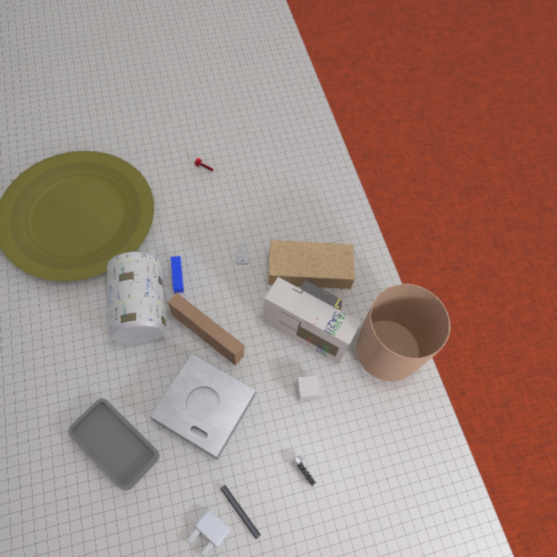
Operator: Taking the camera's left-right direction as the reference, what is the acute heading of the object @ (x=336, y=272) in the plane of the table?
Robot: 2 degrees
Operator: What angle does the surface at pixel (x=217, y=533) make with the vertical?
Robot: 88 degrees
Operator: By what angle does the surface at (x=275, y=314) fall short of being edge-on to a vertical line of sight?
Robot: 0 degrees
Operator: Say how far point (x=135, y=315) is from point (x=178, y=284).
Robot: 10 cm
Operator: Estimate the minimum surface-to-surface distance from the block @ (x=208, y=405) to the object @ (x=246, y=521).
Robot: 3 cm
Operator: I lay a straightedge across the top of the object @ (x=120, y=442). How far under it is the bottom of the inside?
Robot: 1 cm
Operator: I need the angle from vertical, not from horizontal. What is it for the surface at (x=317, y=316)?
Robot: 90 degrees
